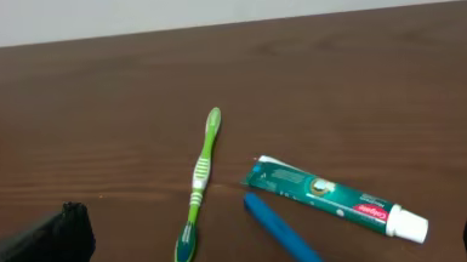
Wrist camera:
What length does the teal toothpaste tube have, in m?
0.139 m
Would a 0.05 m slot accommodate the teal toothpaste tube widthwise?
yes
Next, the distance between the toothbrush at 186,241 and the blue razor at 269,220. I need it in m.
0.060 m
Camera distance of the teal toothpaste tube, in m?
0.316 m
